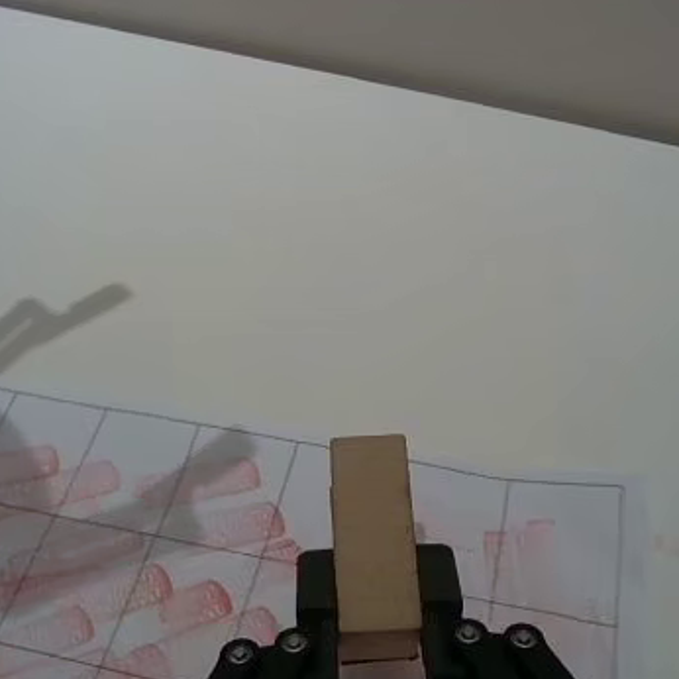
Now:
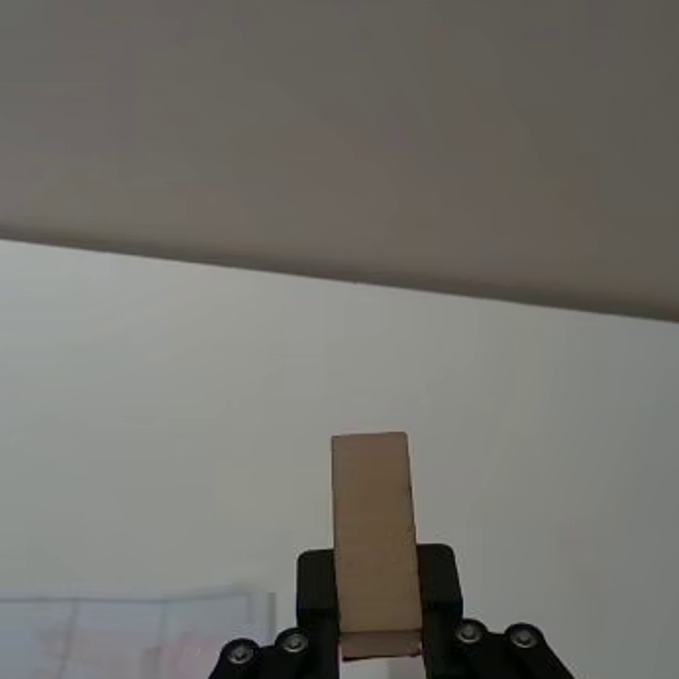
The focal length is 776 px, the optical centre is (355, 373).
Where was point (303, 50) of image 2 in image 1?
out of view
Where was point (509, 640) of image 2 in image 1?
on the gripper
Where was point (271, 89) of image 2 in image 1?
out of view
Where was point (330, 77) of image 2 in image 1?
out of view
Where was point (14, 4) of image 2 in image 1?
out of view
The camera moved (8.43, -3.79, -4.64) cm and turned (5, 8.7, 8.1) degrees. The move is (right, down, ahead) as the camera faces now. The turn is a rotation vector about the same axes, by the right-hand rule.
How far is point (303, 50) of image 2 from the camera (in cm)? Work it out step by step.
Match in image 1: out of view, so can't triangulate
Estimated depth ≈ 30.9 cm
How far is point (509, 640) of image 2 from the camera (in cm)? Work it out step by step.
Match in image 1: it moves with the camera, so can't triangulate
Estimated depth ≈ 14.6 cm
